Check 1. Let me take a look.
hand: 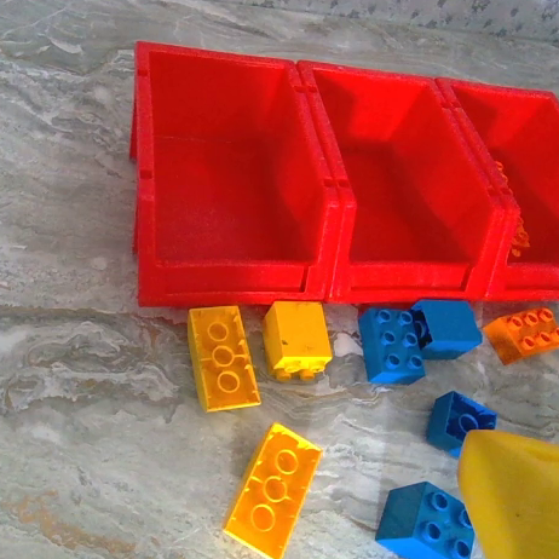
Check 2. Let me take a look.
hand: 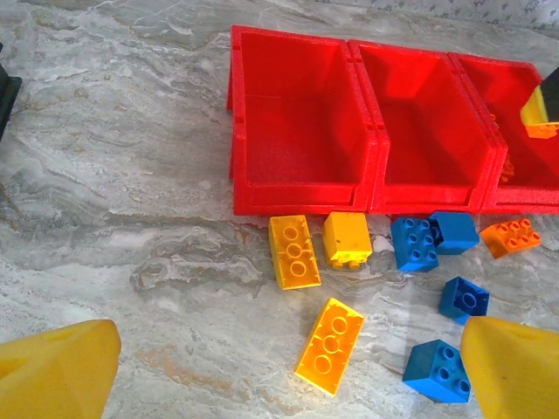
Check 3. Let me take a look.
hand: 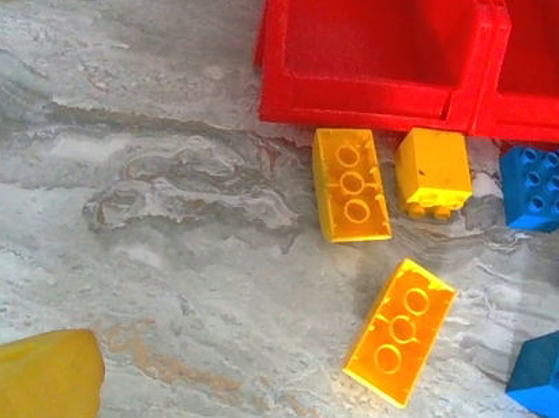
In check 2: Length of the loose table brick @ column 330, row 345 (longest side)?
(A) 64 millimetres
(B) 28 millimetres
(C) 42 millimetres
(A) 64 millimetres
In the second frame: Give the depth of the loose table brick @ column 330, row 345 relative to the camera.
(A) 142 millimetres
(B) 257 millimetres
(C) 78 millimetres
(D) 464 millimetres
(B) 257 millimetres
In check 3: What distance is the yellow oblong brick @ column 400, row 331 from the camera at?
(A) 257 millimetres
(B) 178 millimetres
(A) 257 millimetres
